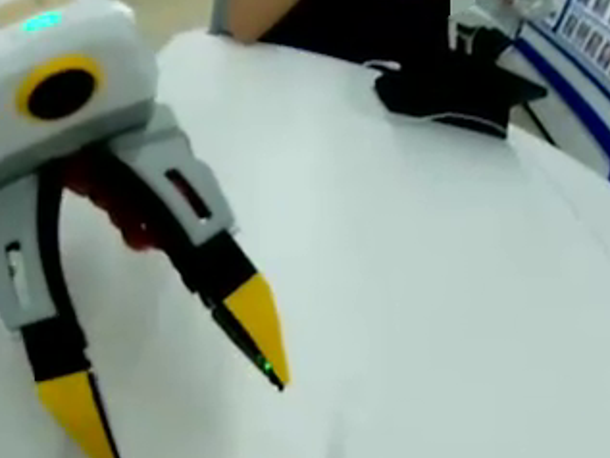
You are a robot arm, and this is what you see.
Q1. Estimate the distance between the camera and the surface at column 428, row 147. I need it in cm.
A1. about 48.3 centimeters

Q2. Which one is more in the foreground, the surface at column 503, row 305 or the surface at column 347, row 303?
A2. the surface at column 347, row 303

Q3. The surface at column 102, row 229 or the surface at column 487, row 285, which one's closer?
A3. the surface at column 102, row 229

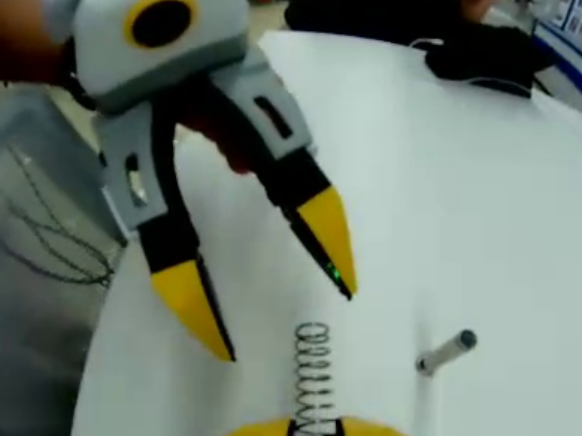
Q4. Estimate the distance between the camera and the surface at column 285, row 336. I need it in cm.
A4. about 19.2 centimeters

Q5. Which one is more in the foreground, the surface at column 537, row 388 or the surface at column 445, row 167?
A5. the surface at column 537, row 388

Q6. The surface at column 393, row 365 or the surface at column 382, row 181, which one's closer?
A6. the surface at column 393, row 365

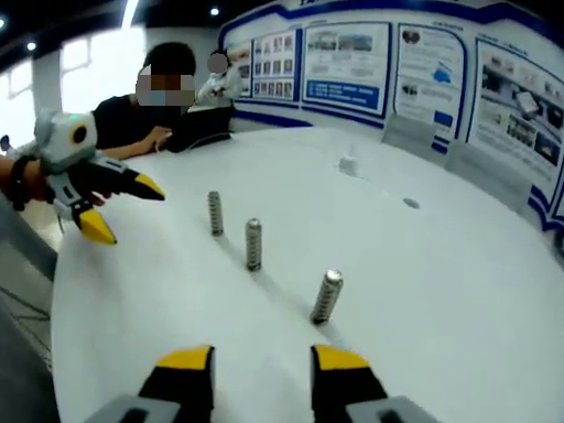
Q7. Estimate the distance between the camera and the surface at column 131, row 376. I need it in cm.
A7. about 11.6 centimeters

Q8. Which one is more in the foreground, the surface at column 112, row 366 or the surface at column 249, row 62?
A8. the surface at column 112, row 366

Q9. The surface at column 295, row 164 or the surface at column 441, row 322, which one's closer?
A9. the surface at column 441, row 322

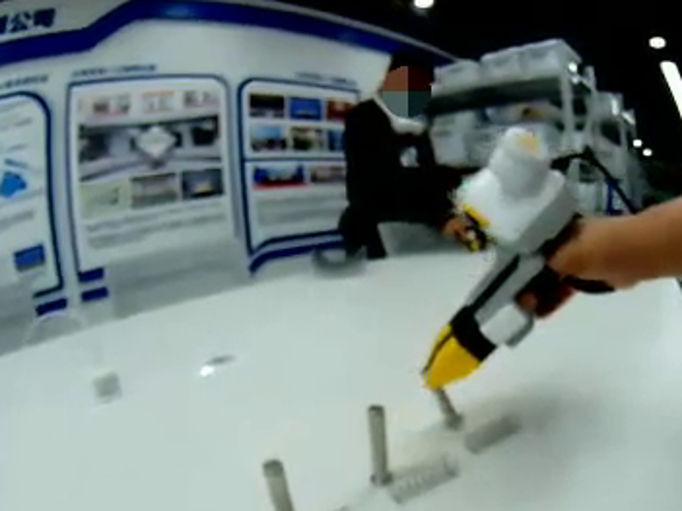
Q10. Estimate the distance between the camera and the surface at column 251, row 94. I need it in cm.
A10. about 241.3 centimeters

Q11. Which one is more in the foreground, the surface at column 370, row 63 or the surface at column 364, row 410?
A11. the surface at column 364, row 410

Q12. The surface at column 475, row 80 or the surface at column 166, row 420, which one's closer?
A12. the surface at column 166, row 420

